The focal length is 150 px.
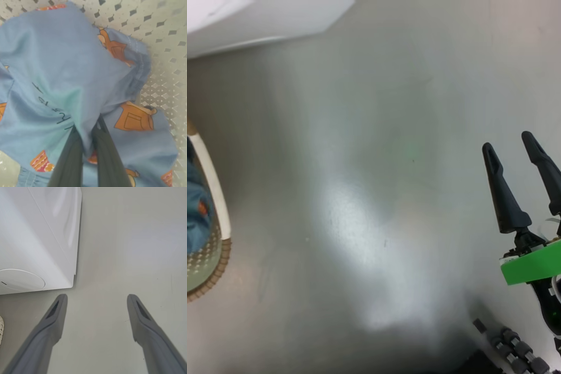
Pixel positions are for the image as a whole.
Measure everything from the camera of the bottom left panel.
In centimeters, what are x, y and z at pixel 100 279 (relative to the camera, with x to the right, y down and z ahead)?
(1.8, -0.1, 39.2)

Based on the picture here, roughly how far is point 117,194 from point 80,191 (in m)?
0.14

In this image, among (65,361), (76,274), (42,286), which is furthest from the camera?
(76,274)

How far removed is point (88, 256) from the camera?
43.5 centimetres

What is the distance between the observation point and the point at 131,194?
0.53 metres

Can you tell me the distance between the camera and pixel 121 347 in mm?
309

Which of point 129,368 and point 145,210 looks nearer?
point 129,368

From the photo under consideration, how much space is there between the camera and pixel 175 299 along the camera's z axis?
328 mm

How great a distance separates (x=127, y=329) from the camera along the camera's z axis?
12.68 inches

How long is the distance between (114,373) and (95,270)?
23.9 centimetres

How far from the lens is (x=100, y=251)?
17.12 inches

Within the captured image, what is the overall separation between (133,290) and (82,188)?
1.648 feet

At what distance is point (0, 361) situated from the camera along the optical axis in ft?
1.14

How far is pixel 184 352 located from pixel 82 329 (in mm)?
204

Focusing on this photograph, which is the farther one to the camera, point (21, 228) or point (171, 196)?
point (171, 196)

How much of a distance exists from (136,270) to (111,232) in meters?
0.15

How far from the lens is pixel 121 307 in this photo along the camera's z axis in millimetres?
347

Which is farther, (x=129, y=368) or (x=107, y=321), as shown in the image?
(x=107, y=321)

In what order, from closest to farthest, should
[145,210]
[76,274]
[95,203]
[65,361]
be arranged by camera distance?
[65,361] < [76,274] < [145,210] < [95,203]

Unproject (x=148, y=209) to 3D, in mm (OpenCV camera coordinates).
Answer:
(179, -228, 472)

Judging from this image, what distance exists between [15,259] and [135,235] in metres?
0.33

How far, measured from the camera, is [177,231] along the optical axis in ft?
1.34

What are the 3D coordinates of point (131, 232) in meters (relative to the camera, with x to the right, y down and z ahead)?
(0.114, -0.145, 0.444)
